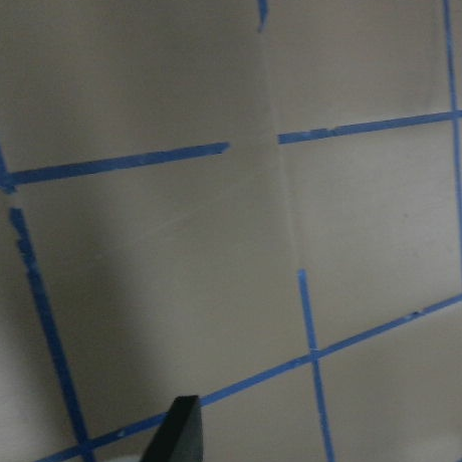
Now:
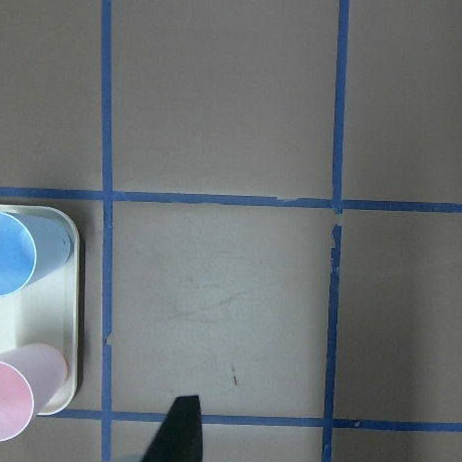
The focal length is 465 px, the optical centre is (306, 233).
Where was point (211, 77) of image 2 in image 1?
out of view
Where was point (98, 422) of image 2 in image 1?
out of view
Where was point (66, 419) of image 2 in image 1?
out of view
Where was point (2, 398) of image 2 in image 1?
out of view
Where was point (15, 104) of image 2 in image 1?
out of view
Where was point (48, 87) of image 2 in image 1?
out of view
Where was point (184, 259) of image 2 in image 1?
out of view
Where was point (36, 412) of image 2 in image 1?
out of view
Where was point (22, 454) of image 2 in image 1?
out of view
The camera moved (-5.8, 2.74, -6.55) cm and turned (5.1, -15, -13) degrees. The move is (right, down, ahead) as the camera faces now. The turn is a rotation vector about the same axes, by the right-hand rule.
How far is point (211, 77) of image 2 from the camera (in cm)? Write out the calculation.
Match in image 1: out of view, so can't triangulate
Depth by eye ≈ 47.3 cm
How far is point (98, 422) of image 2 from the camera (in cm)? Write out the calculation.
Match in image 1: out of view, so can't triangulate
Depth by eye ≈ 50.5 cm
